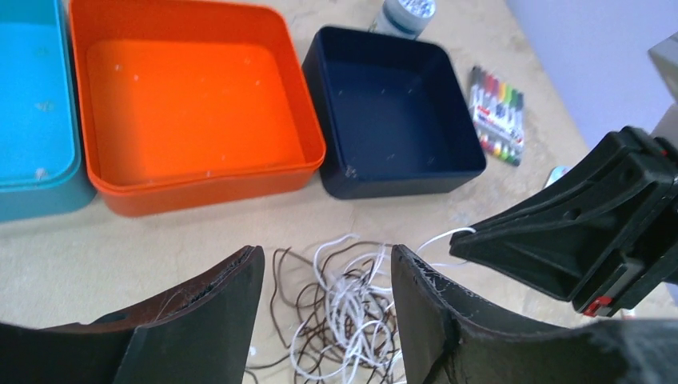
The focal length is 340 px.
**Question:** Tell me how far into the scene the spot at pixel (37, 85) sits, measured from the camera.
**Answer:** 292 millimetres

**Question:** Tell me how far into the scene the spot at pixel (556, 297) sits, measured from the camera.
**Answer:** 223 millimetres

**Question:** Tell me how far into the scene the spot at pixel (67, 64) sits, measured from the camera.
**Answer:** 255 millimetres

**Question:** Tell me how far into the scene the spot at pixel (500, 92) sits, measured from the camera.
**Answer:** 530 millimetres

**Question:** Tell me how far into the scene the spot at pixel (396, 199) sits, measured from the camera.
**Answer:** 397 millimetres

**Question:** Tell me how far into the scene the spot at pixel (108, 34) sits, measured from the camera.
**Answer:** 321 millimetres

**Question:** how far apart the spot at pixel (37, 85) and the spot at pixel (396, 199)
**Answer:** 355 millimetres

